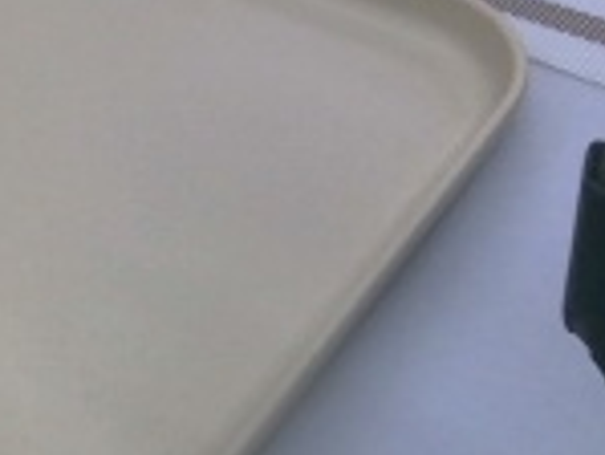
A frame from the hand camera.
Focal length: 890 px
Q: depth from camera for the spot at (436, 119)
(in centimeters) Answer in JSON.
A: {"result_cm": 19.9}
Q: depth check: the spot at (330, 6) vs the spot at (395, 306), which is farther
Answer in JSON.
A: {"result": "spot at (330, 6)"}
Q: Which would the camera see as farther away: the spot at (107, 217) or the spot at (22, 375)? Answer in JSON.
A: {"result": "spot at (107, 217)"}
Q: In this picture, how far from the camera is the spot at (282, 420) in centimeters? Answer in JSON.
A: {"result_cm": 14.9}
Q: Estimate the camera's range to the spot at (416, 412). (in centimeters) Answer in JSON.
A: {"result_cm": 15.6}
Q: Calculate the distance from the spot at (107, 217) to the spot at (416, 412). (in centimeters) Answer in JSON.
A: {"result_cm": 7.0}
